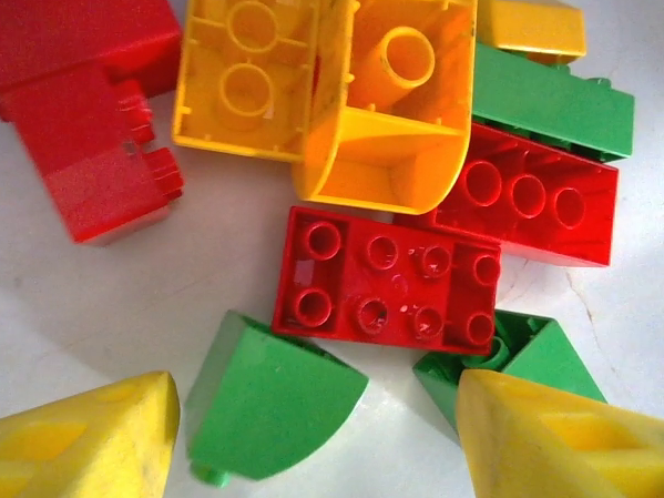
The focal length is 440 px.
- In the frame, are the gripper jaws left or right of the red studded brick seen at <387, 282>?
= left
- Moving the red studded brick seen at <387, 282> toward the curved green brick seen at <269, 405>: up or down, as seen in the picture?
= down
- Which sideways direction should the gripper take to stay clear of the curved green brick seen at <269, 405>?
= right
